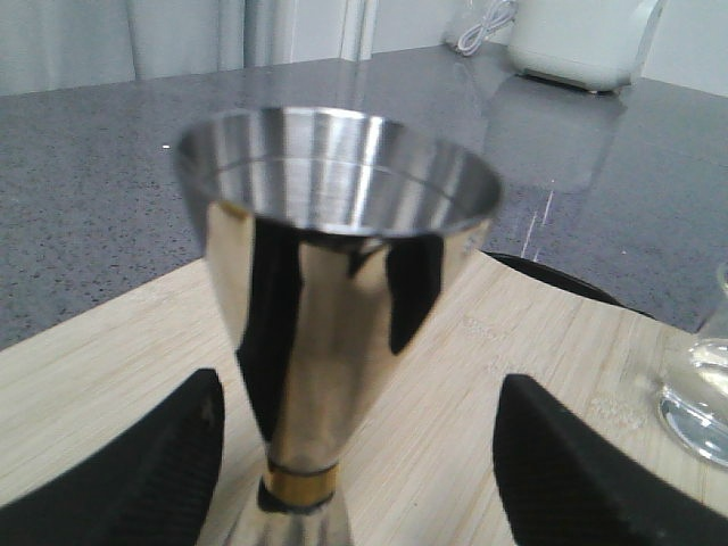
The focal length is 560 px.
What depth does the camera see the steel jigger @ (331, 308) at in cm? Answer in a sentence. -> Seen from the camera, the steel jigger @ (331, 308) lies at a depth of 6.8cm.
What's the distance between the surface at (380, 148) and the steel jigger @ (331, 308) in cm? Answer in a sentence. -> A string stretched from the surface at (380, 148) to the steel jigger @ (331, 308) would measure 3.6cm.
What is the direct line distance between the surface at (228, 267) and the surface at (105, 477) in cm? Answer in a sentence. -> The surface at (228, 267) and the surface at (105, 477) sit about 3.2cm from each other.
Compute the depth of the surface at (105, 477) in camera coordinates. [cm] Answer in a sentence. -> Relative to the camera, the surface at (105, 477) sits at a depth of 7.4cm.
